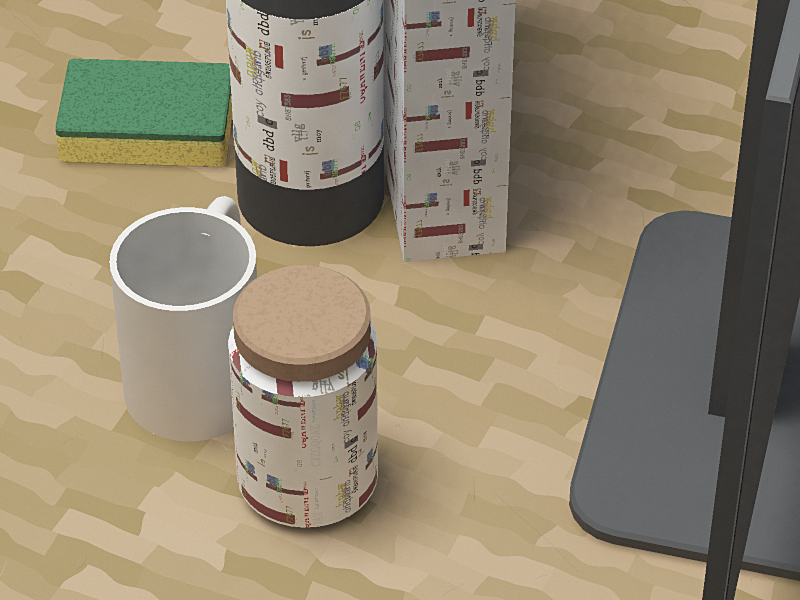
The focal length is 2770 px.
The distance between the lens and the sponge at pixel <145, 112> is 1.44 m.
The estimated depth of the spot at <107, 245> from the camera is 1.41 m.
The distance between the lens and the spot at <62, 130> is 1.44 m.
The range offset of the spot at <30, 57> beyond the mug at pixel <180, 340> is 0.24 m.
